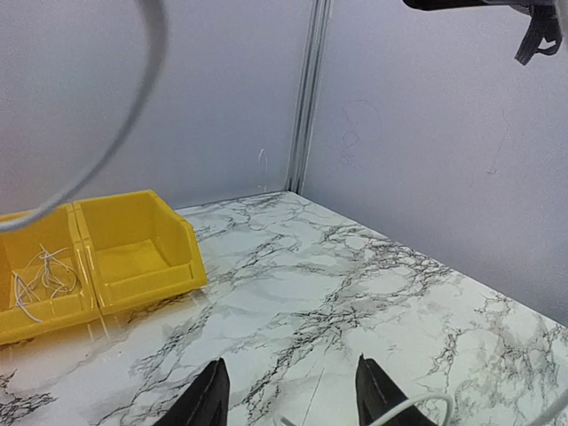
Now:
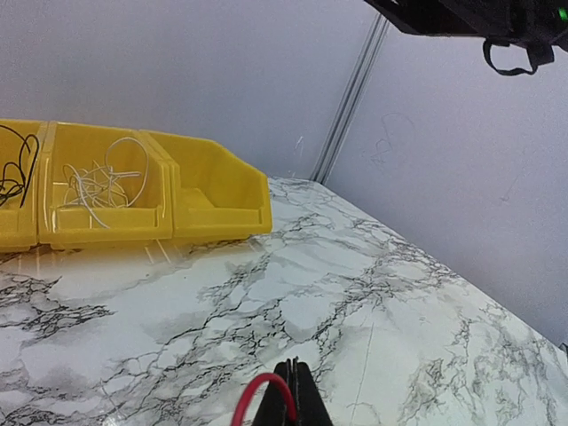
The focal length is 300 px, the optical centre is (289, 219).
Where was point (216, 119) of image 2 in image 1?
[162, 158]
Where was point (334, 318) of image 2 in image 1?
[273, 372]
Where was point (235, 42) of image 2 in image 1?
[159, 76]
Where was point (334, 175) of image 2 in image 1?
[308, 178]
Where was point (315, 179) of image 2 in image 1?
[290, 188]
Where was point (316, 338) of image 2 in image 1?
[247, 401]
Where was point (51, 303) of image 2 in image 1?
[9, 397]
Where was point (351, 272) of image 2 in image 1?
[307, 304]
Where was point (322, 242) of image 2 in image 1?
[279, 273]
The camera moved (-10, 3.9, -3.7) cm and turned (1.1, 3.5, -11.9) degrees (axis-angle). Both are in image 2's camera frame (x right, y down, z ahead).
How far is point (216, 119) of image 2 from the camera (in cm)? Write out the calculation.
In image 1: (162, 158)
Lens distortion: too large to triangulate
Estimated depth ≈ 54.4 cm
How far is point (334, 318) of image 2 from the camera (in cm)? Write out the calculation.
In image 1: (273, 372)
Lens distortion: too large to triangulate
Estimated depth ≈ 27.5 cm
